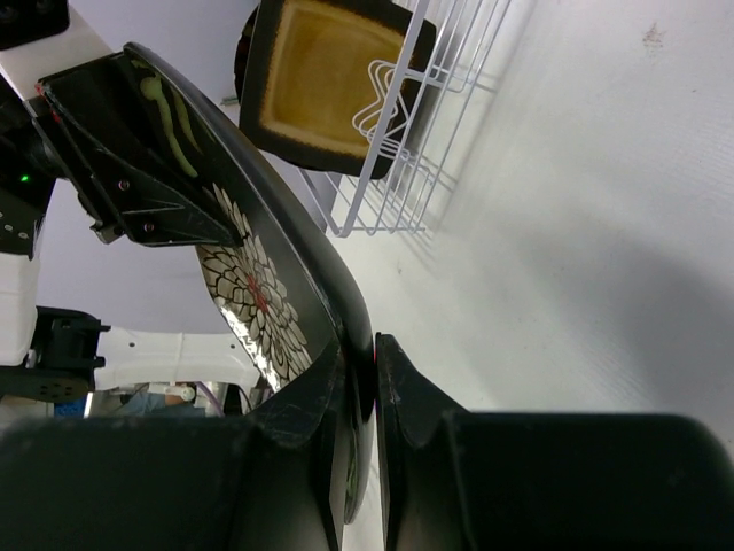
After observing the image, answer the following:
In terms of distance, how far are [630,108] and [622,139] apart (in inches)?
0.86

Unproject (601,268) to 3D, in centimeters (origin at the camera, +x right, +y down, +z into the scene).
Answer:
(17.3, -0.4, 32.5)

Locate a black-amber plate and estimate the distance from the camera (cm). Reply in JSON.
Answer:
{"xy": [333, 80], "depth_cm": 52.8}

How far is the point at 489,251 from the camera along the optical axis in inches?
17.18

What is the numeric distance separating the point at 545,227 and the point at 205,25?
0.568m

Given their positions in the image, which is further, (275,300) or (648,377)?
(648,377)

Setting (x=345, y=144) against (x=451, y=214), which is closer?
(x=451, y=214)

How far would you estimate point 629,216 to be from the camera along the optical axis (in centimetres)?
31.0

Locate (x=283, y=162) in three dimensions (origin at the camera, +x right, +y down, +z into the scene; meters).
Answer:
(-0.139, -0.195, 0.792)

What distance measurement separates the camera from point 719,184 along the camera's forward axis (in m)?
0.261

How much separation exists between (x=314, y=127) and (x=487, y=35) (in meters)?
0.220

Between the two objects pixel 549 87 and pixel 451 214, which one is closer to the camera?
pixel 549 87

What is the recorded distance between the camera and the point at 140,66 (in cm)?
24.0

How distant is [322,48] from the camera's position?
0.510 m

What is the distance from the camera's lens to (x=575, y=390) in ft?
1.096

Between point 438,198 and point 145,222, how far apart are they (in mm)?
340

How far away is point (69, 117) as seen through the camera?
22.8 centimetres

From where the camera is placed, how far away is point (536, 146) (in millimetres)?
395
